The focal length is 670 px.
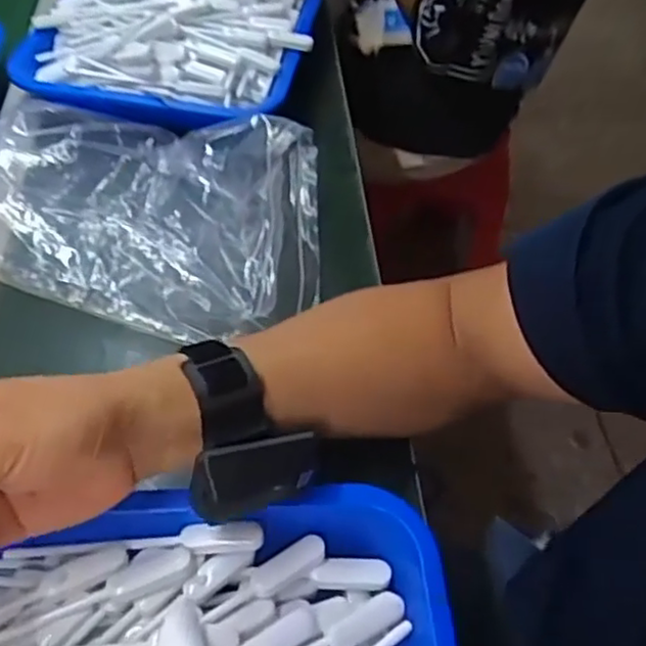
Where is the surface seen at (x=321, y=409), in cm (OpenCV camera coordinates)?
(-0.2, 4.9, 39.3)

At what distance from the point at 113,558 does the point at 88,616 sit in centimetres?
3.0

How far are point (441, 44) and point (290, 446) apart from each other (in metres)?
0.615

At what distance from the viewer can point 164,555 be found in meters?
0.371

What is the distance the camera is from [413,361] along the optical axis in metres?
0.397

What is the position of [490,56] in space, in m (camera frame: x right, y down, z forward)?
(0.212, -0.339, 0.847)

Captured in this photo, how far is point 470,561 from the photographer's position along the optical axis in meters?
1.220

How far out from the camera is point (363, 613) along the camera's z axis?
14.59 inches

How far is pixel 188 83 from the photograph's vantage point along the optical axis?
1.930ft

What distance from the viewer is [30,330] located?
531 millimetres

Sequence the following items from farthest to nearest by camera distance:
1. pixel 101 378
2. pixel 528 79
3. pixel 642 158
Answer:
1. pixel 642 158
2. pixel 528 79
3. pixel 101 378

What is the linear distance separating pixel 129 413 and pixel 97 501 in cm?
5.0

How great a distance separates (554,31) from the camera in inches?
34.21

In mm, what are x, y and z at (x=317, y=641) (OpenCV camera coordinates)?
(-4, 162, 361)

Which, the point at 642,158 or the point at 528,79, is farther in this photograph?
the point at 642,158

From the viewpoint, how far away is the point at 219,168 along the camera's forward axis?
0.539 meters

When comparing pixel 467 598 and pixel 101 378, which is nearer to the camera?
pixel 101 378

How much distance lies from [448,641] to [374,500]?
7.4 cm

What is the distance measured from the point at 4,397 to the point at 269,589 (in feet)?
0.566

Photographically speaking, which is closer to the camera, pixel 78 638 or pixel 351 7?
pixel 78 638

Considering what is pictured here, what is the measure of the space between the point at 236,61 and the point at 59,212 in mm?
219

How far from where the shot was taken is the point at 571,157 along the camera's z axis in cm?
170.2

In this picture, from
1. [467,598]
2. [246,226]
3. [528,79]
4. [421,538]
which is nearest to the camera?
[421,538]
